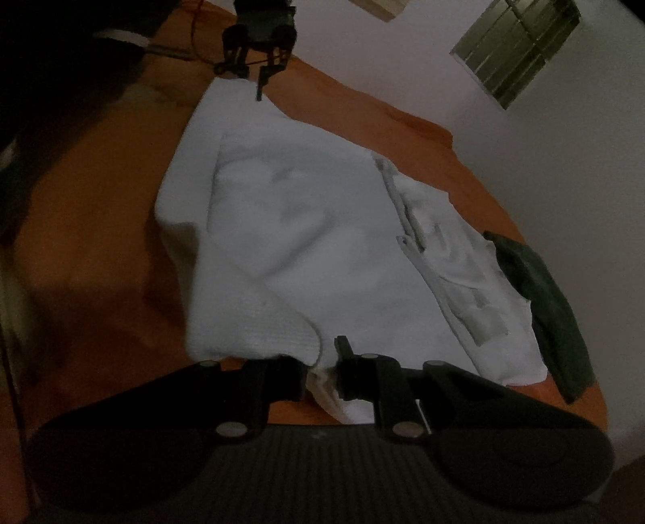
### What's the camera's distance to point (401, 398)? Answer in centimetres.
Around 7.2 cm.

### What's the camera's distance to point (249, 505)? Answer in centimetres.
Around 3.6 cm.

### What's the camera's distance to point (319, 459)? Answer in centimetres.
Around 4.9 cm.

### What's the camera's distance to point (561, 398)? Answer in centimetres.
Around 45.1 cm.

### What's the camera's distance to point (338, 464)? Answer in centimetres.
Around 4.8 cm.

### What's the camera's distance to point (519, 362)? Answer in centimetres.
Around 38.8 cm.

